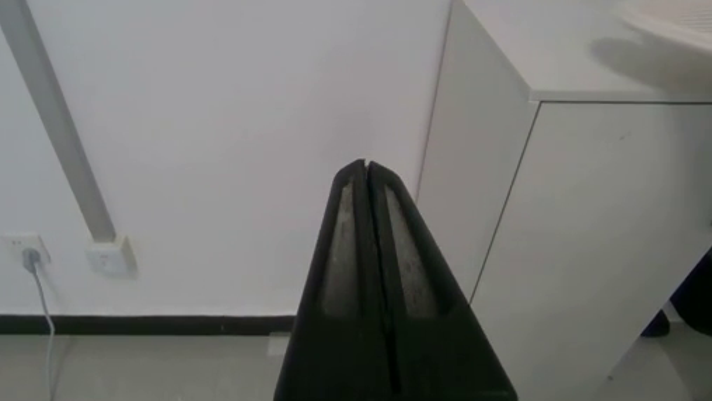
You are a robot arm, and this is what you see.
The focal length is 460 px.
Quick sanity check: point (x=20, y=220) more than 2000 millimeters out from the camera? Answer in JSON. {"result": false}
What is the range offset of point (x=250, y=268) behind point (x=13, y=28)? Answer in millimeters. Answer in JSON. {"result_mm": 310}
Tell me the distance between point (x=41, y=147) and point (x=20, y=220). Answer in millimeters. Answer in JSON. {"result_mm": 175}
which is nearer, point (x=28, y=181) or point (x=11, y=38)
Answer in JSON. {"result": "point (x=11, y=38)"}
